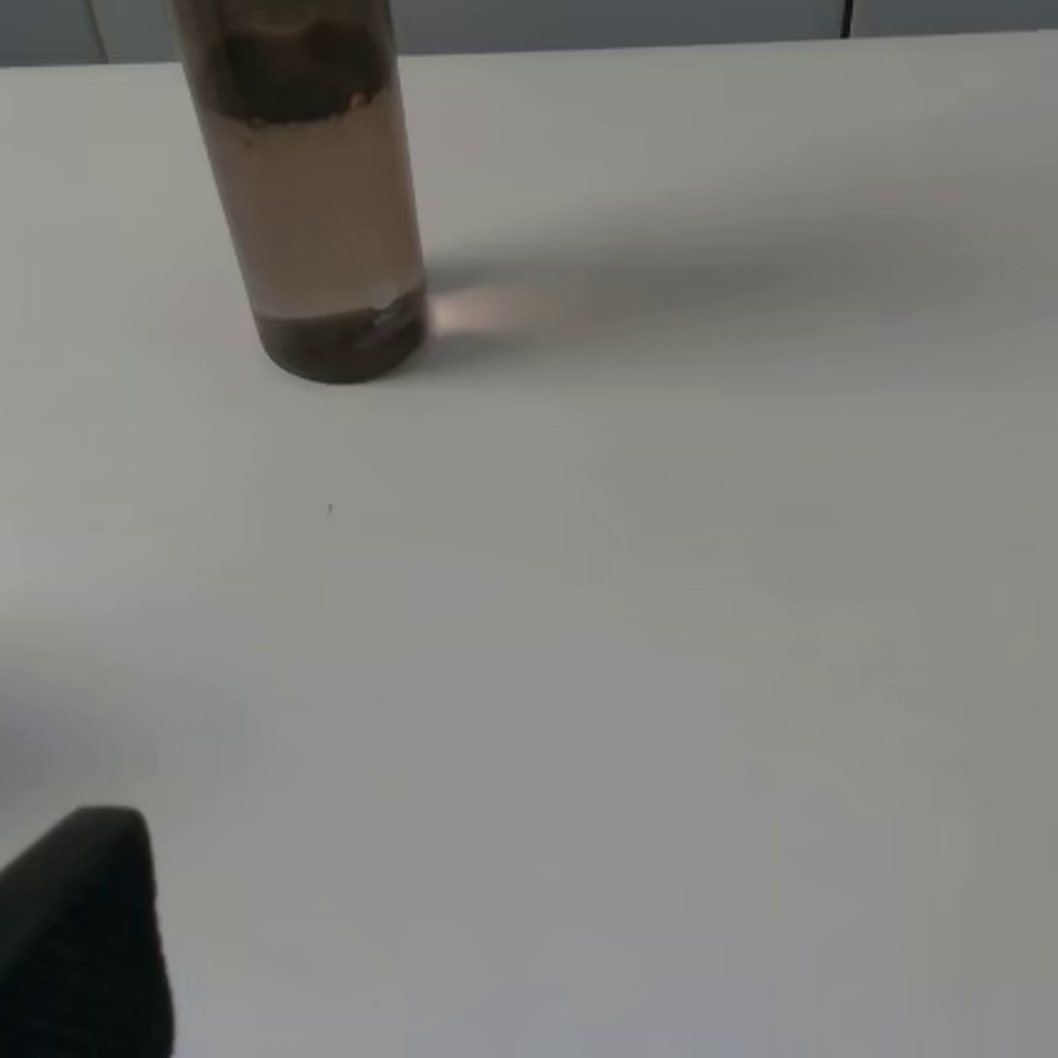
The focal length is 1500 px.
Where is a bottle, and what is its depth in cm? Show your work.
Pixel: (300, 171)
Edge pixels: (204, 134), (402, 106)
Size in the image = sqrt((402 - 204)**2 + (134 - 106)**2) = 200 px
Physical size ~ 6.6 cm
Distance = focal length * physical size / size in the image = 1500 * 6.6 / 200 = 49.5 cm
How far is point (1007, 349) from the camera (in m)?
0.561
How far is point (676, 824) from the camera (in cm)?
41.1
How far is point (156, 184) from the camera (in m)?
0.667
